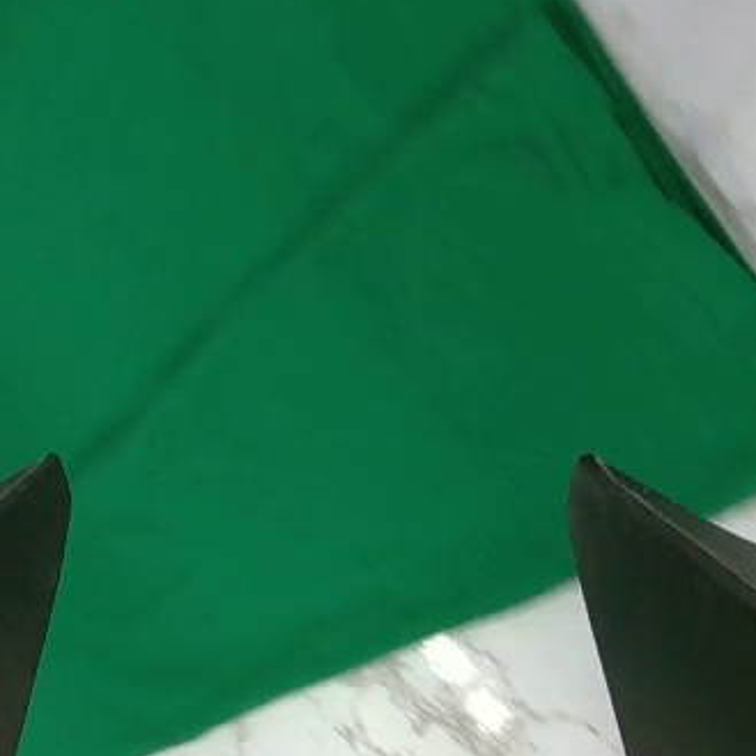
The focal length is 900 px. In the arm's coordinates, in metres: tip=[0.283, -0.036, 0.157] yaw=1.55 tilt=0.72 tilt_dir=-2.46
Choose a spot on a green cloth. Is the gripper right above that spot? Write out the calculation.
Green cloth: at (272, 207)
Where the gripper would land: (557, 289)
Error right in the picture ~ -0.098 m
Error up in the picture ~ 0.016 m
Picture right, in the arm's axes = (cos(yaw), sin(yaw)) = (cos(1.55), sin(1.55)) = (0.021, 1.000)
Picture up, in the arm's axes = (-sin(yaw), cos(yaw)) = (-1.000, 0.021)
Move = error right * picture right + error up * picture up = -0.098 * (0.021, 1.000) + 0.016 * (-1.000, 0.021) = (-0.018, -0.098) m
Target = tip + move = (0.283, -0.036) + (-0.018, -0.098) = (0.265, -0.134) m
Length of the move = sqrt((-0.018)**2 + (-0.098)**2) = 0.100 m
Lined up (within 0.02 m)? 0.100 >= 0.02, so no
